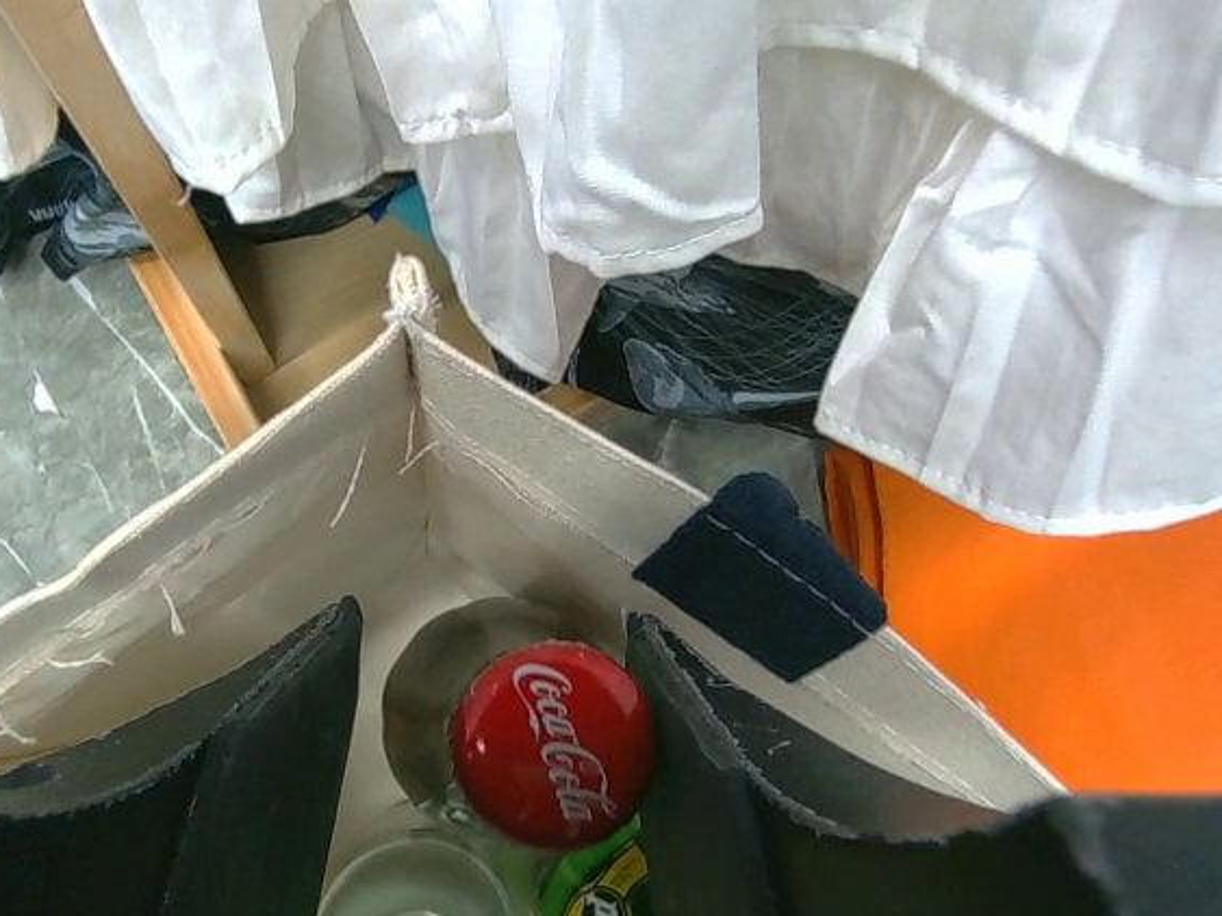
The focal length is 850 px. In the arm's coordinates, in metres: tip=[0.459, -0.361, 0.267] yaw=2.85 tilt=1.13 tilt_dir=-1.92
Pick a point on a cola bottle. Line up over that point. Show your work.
Cola bottle: at (515, 726)
Spot straight below the gripper: (474, 653)
Gap right in the image ≈ 0.000 m
Gap up in the image ≈ -0.018 m
Image right, in the arm's axes = (cos(yaw), sin(yaw)) = (cos(2.85), sin(2.85)) = (-0.958, 0.287)
Image up, in the arm's axes = (-sin(yaw), cos(yaw)) = (-0.287, -0.958)
Move = gap right · image right + gap up · image up = 0.000 · (-0.958, 0.287) + (-0.018) · (-0.287, -0.958) = (0.005, 0.017) m
Target = tip + move = (0.459, -0.361) + (0.005, 0.017) = (0.464, -0.344) m
Length of the move = √(0.005² + 0.017²) = 0.018 m
Already lined up (within 0.02 m)? 0.018 < 0.02, so yes
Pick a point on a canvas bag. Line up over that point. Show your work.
Canvas bag: at (554, 519)
Spot straight below the gripper: (474, 653)
Gap right in the image ≈ 0.013 m
Gap up in the image ≈ 0.023 m
Image right, in the arm's axes = (cos(yaw), sin(yaw)) = (cos(2.85), sin(2.85)) = (-0.958, 0.287)
Image up, in the arm's axes = (-sin(yaw), cos(yaw)) = (-0.287, -0.958)
Move = gap right · image right + gap up · image up = 0.013 · (-0.958, 0.287) + 0.023 · (-0.287, -0.958) = (-0.019, -0.018) m
Target = tip + move = (0.459, -0.361) + (-0.019, -0.018) = (0.440, -0.379) m
Length of the move = √((-0.019)² + (-0.018)²) = 0.026 m
Already lined up (within 0.02 m)? 0.026 ≥ 0.02, so no
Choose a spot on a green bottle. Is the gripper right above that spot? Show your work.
Green bottle: at (593, 895)
Spot straight below the gripper: (474, 653)
Gap right in the image ≈ 0.044 m
Gap up in the image ≈ -0.067 m
Image right, in the arm's axes = (cos(yaw), sin(yaw)) = (cos(2.85), sin(2.85)) = (-0.958, 0.287)
Image up, in the arm's axes = (-sin(yaw), cos(yaw)) = (-0.287, -0.958)
Move = gap right · image right + gap up · image up = 0.044 · (-0.958, 0.287) + (-0.067) · (-0.287, -0.958) = (-0.023, 0.077) m
Target = tip + move = (0.459, -0.361) + (-0.023, 0.077) = (0.436, -0.284) m
Length of the move = √((-0.023)² + 0.077²) = 0.080 m
Lined up (within 0.02 m)? 0.080 ≥ 0.02, so no
